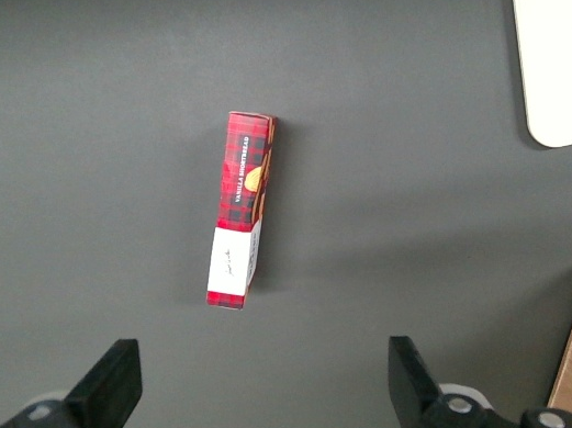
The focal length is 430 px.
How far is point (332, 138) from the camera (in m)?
0.525
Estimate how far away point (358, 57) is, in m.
0.505
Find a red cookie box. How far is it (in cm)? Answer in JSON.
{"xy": [240, 209], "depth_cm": 44.2}
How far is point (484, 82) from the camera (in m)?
0.505
